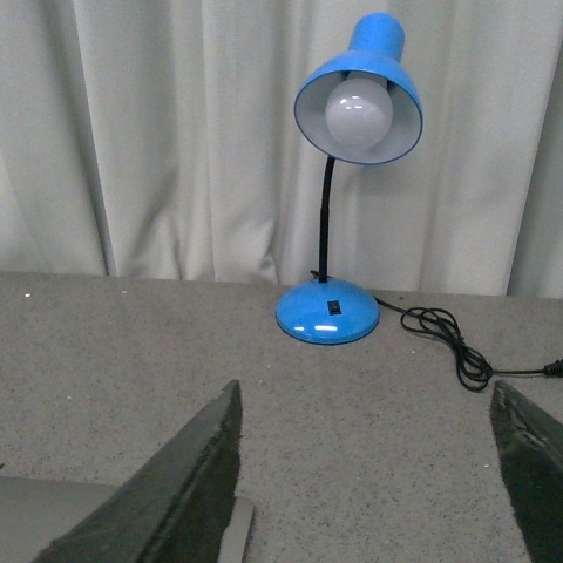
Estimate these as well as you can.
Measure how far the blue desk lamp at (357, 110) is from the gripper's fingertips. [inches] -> 13.4 inches
